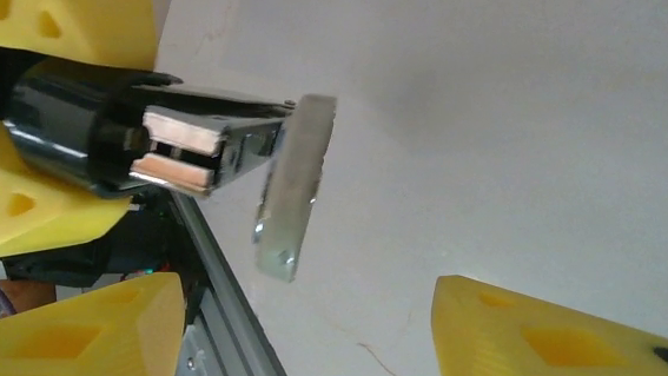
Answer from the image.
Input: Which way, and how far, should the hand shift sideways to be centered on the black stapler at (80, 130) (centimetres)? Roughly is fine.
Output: Left 4 centimetres.
